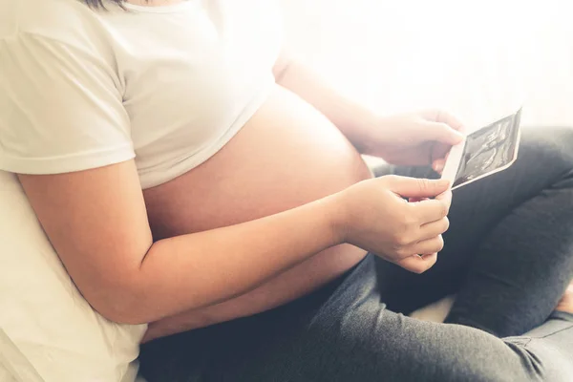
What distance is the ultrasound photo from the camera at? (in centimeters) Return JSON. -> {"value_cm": 76.8}
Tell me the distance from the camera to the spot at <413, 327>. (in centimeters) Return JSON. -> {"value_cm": 68.0}
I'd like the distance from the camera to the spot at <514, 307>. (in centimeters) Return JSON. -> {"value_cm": 77.1}
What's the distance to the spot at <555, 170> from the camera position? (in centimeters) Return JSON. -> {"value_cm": 78.0}
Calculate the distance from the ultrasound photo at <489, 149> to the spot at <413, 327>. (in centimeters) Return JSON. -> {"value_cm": 21.1}
